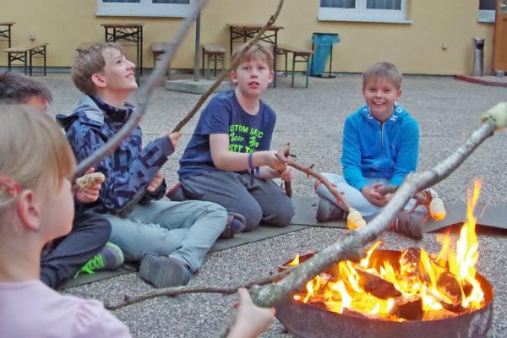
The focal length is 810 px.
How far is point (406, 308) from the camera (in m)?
2.744
